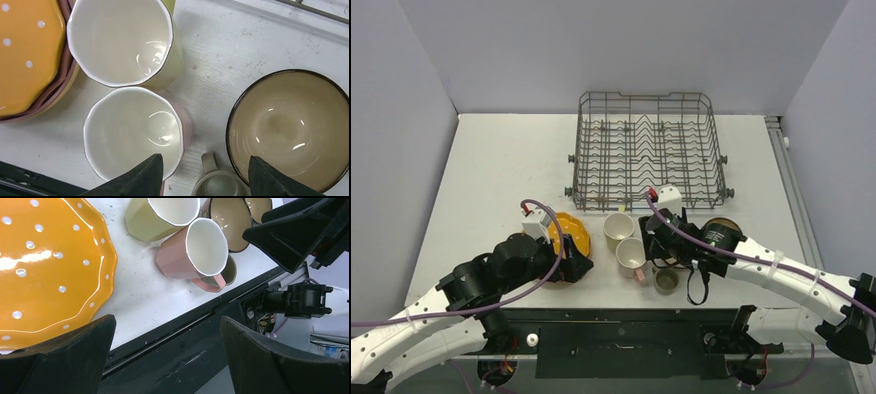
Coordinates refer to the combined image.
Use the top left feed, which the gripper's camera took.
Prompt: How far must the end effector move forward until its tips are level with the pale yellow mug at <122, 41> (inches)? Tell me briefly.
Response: 4.7 in from the fingertips.

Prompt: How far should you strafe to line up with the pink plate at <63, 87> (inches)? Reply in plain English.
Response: 6.3 in to the left to line up with the pink plate at <63, 87>.

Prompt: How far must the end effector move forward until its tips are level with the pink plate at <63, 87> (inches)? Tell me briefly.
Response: Roughly 4.9 in ahead of the tips.

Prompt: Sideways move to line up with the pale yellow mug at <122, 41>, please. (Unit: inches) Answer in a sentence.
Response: That's 3.0 in to the left.

